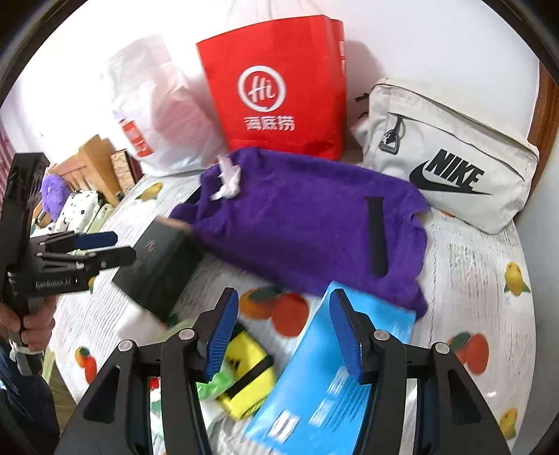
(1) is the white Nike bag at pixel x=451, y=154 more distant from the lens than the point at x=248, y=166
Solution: No.
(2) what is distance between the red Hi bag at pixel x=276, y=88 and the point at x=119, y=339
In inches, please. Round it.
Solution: 18
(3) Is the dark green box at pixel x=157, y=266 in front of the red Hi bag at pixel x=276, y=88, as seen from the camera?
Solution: Yes.
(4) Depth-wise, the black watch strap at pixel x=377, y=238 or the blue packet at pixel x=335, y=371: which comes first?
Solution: blue packet
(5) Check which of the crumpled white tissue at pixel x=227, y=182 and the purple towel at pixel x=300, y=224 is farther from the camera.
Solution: crumpled white tissue
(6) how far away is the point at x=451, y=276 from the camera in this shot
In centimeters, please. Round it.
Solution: 22
